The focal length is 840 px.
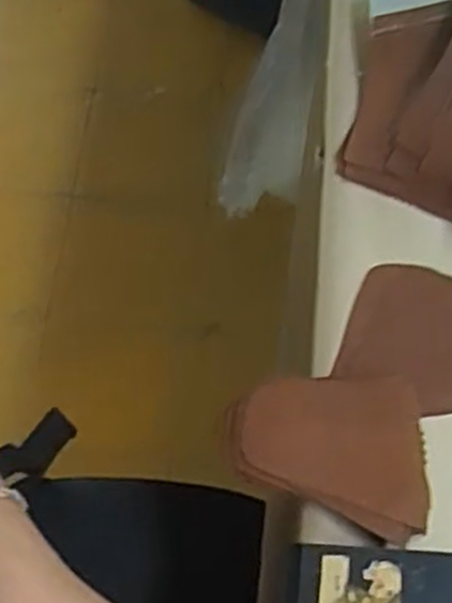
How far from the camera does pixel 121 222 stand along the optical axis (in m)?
1.300

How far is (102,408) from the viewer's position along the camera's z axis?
1.210 metres

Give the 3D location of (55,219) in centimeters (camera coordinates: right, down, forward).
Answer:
(-25.1, -11.7, 131.2)

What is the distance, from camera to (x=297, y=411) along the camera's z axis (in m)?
0.354

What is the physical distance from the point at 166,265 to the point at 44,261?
7.22 inches

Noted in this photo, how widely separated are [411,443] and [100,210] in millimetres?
1018

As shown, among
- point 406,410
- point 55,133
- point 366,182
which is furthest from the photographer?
point 55,133

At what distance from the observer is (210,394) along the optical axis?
47.24 inches

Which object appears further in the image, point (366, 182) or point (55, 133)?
point (55, 133)

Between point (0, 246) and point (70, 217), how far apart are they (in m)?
0.112

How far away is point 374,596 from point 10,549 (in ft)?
0.481

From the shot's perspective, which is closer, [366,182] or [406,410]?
[406,410]

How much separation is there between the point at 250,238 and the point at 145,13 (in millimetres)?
465

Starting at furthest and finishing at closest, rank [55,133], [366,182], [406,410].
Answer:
[55,133], [366,182], [406,410]

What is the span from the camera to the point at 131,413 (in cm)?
120.6

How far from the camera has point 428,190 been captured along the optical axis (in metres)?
0.407

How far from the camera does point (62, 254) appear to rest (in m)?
1.296

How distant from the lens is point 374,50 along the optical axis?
0.444 m

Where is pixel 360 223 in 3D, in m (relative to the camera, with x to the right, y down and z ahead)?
(0.065, -0.036, 0.407)

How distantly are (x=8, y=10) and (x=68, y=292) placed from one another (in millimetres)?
436

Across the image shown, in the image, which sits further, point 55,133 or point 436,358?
point 55,133

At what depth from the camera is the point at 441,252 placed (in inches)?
15.56

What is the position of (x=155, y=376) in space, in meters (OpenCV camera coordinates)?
(-0.099, 0.110, 1.219)
